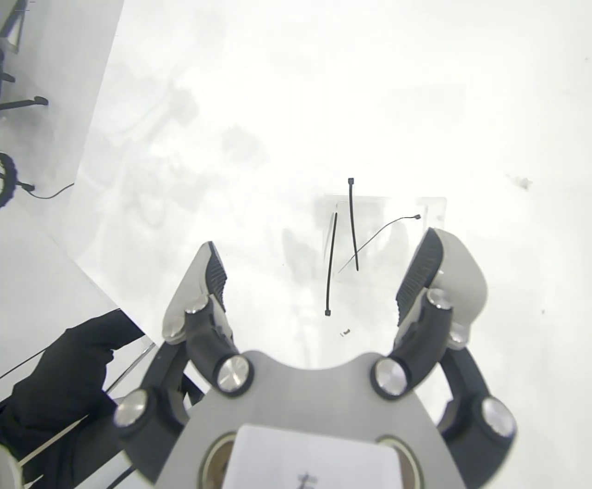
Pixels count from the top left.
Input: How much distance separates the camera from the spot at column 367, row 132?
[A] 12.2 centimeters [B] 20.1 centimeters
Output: B
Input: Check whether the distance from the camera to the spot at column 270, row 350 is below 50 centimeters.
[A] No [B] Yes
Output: B
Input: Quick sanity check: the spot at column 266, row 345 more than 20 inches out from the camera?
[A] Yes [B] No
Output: B
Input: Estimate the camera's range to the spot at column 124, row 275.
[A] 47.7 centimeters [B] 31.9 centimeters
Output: B
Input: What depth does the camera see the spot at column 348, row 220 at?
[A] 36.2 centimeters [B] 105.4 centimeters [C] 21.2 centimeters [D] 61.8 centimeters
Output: C
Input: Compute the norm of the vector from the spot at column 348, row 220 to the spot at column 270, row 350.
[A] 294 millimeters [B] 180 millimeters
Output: B
